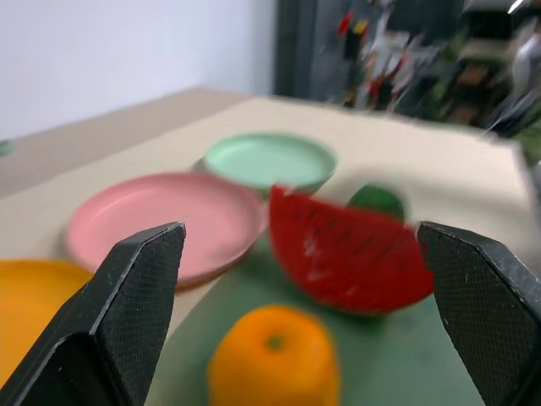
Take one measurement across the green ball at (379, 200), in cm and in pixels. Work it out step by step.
Real size ≈ 5.0 cm
Edge pixels: (356, 193), (404, 208)
Apparent size = √((404 − 356)² + (208 − 193)²) = 50 px
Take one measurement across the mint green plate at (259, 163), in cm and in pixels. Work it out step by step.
Real size ≈ 18.8 cm
Edge pixels: (204, 163), (336, 163)
Apparent size = 336 − 204 = 132 px
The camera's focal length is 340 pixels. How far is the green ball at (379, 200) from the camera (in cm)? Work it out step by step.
Depth = focal length × real size / apparent size = 340 × 5.0 / 50 = 34.0 cm
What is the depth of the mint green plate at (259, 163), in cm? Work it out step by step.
Depth = focal length × real size / apparent size = 340 × 18.8 / 132 = 48.4 cm
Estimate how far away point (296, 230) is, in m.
0.274
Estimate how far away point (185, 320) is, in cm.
25.6
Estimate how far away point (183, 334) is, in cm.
24.5
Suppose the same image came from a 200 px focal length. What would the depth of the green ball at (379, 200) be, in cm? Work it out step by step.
Depth = focal length × real size / apparent size = 200 × 5.0 / 50 = 20.0 cm
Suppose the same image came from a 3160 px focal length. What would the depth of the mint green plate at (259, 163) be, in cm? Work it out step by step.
Depth = focal length × real size / apparent size = 3160 × 18.8 / 132 = 450.1 cm
